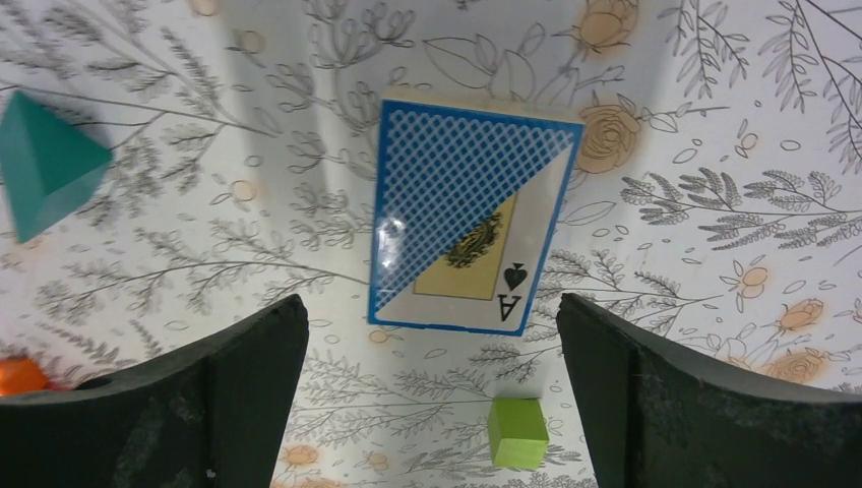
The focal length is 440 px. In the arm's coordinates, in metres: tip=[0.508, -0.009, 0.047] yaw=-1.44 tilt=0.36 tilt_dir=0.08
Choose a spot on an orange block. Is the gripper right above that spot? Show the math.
Orange block: at (22, 376)
Spot straight below the gripper: (432, 273)
Error right in the picture ≈ -0.198 m
Error up in the picture ≈ -0.066 m
Picture right, in the arm's axes = (cos(yaw), sin(yaw)) = (cos(-1.44), sin(-1.44)) = (0.130, -0.991)
Picture up, in the arm's axes = (-sin(yaw), cos(yaw)) = (0.991, 0.130)
Move = error right × picture right + error up × picture up = -0.198 × (0.130, -0.991) + (-0.066) × (0.991, 0.130) = (-0.091, 0.188) m
Goal = tip + move = (0.508, -0.009) + (-0.091, 0.188) = (0.417, 0.179) m
Length of the move = √((-0.091)² + 0.188²) = 0.209 m
Lined up (within 0.02 m)? 0.209 ≥ 0.02, so no
